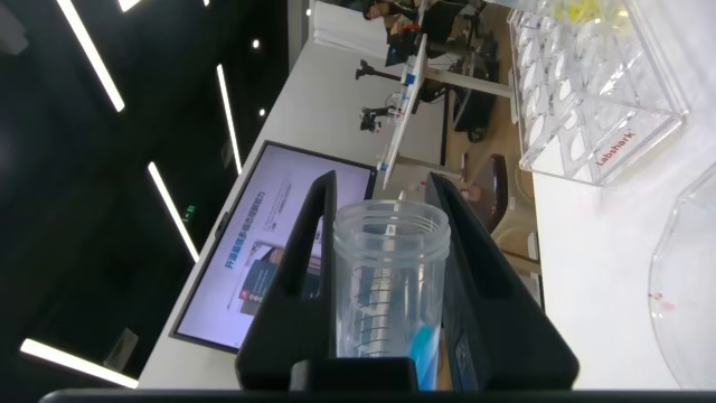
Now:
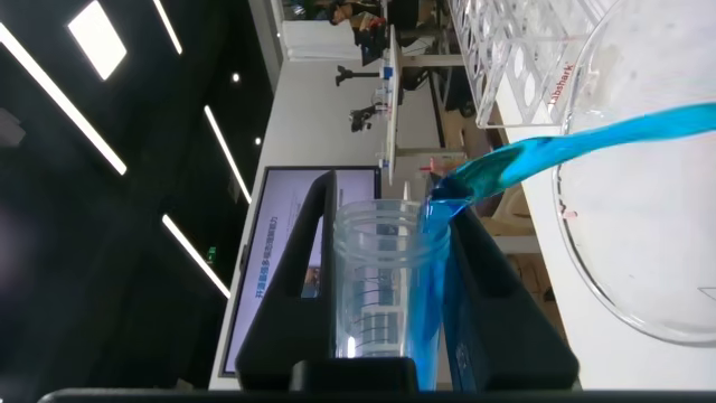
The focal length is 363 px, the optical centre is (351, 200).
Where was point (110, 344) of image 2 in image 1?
[65, 278]
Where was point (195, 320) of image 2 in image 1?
[157, 274]
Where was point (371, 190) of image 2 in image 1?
[364, 190]
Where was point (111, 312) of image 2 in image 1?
[74, 247]
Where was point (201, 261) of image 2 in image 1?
[177, 217]
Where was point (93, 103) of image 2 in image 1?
[106, 32]
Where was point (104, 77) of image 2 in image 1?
[124, 9]
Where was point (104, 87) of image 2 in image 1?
[122, 19]
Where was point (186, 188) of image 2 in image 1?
[179, 141]
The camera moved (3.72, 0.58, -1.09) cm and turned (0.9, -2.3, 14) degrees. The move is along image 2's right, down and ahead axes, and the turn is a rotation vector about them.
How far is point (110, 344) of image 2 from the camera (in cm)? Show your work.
Same point in image 1: (65, 278)
Lens distortion: small
Without the rotation = (65, 278) rotated by (-0.9, 2.3, -14) degrees = (113, 345)
Disparity in x = 113 − 110 = 3 px, too small to triangulate
Depth ≈ 326.7 cm
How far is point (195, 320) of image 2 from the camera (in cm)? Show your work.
Same point in image 1: (157, 274)
Lens distortion: small
Without the rotation = (157, 274) rotated by (-0.9, 2.3, -14) degrees = (198, 321)
Disparity in x = 198 − 195 = 3 px, too small to triangulate
Depth ≈ 429.3 cm
